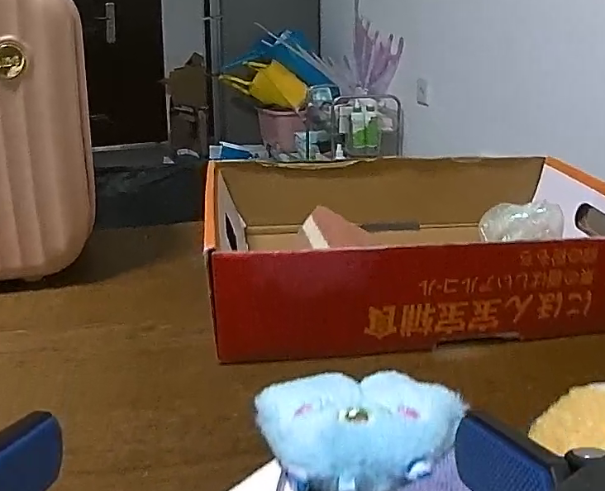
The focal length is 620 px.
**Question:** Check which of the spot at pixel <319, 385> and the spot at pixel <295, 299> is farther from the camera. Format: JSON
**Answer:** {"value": "spot at pixel <295, 299>"}

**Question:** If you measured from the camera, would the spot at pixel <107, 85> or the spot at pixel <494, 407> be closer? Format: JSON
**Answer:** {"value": "spot at pixel <494, 407>"}

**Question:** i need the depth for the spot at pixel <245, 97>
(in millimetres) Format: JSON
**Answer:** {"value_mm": 2881}

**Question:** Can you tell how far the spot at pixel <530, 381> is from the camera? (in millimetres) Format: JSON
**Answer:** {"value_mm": 337}

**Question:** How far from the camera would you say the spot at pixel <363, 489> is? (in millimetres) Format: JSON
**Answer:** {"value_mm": 230}

